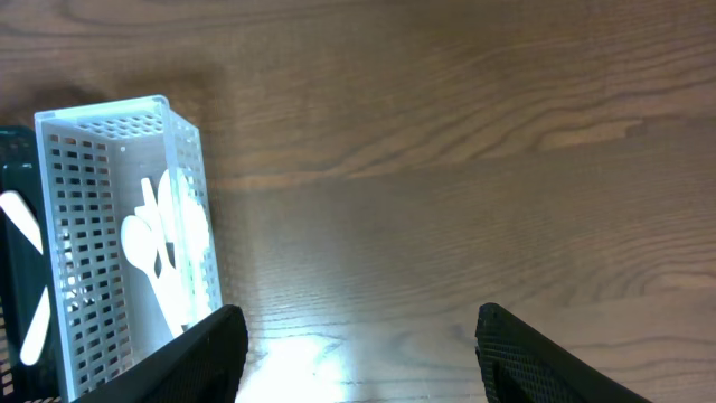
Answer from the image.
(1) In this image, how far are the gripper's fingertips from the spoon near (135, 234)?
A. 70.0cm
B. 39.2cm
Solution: B
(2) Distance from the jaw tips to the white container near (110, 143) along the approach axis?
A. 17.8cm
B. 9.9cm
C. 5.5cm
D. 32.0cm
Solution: D
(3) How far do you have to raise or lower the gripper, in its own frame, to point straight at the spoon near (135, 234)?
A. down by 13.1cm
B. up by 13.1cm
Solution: A
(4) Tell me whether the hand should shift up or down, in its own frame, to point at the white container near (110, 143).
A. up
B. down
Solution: B
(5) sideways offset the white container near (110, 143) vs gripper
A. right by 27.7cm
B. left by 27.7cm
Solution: B
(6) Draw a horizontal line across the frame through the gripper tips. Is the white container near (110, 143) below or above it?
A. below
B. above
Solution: B
